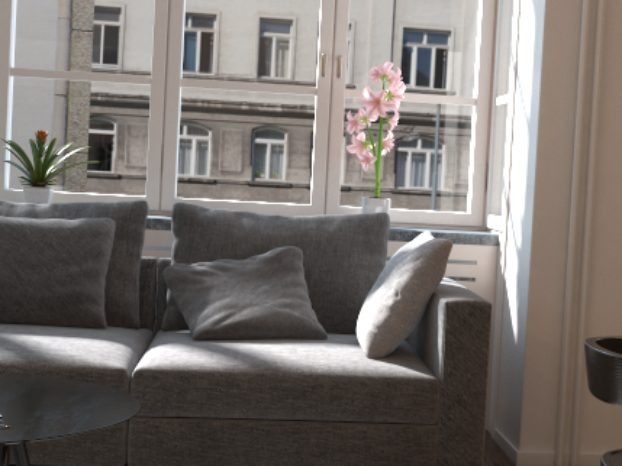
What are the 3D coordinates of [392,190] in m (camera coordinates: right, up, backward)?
(3.71, 1.95, -58.38)

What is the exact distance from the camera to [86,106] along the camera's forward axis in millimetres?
59869

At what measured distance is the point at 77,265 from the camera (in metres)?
4.64

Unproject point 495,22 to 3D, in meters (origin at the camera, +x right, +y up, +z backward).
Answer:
(0.80, 0.91, -5.49)

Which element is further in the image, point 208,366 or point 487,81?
point 487,81

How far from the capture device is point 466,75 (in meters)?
57.7

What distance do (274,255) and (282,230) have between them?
17cm

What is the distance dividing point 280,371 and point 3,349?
0.85 metres

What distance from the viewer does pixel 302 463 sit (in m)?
4.01

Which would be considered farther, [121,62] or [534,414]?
[121,62]

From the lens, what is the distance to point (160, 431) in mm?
3983

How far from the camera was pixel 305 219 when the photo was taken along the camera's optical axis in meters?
4.93

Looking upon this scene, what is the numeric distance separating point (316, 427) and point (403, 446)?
0.91 feet

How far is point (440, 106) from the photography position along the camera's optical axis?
2282 inches

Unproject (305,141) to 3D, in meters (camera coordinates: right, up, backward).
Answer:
(-0.23, 4.23, -59.29)

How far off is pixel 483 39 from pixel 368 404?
2.09 meters

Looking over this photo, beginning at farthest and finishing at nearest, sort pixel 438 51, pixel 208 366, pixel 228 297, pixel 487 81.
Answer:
pixel 438 51 → pixel 487 81 → pixel 228 297 → pixel 208 366

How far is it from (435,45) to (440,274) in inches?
2155

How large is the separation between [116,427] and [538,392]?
1545mm

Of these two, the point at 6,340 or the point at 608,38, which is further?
the point at 608,38

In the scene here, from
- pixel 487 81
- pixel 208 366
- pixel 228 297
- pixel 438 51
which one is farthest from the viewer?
pixel 438 51

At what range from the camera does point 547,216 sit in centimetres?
458

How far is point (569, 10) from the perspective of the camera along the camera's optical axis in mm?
4541
